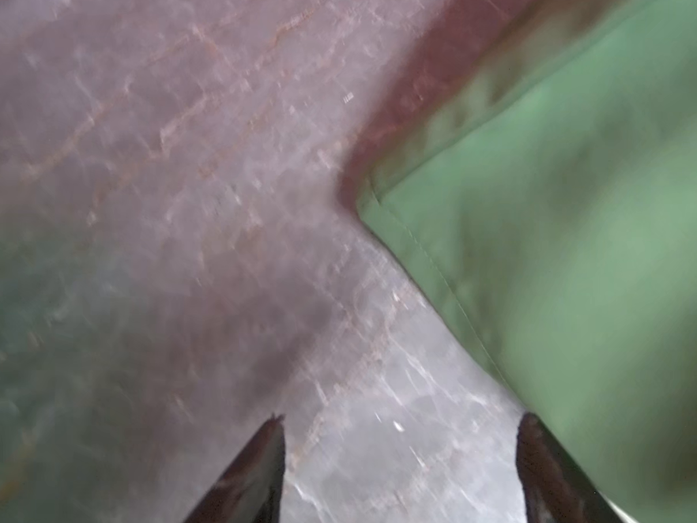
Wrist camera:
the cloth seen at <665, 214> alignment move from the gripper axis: right by 8 centimeters, up by 3 centimeters
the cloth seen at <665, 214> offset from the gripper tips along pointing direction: 5 centimeters
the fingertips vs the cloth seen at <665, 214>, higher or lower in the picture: lower
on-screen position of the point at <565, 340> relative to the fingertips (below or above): above
